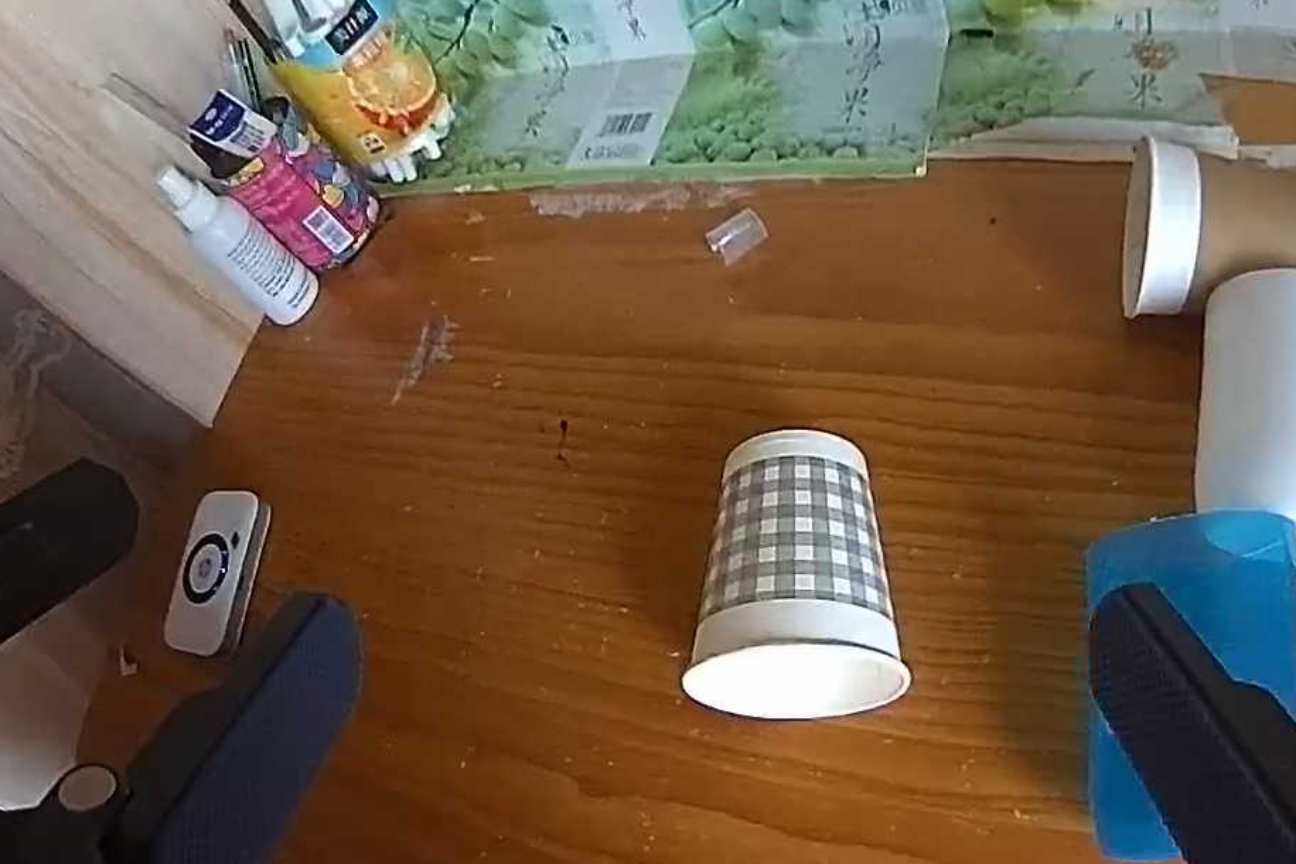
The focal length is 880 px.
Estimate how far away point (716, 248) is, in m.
0.416
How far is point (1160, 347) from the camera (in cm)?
32.1
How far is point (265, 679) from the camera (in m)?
0.085
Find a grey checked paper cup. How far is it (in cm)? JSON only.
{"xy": [797, 615], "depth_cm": 24.7}
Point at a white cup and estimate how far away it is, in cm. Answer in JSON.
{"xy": [1283, 437], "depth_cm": 23.5}
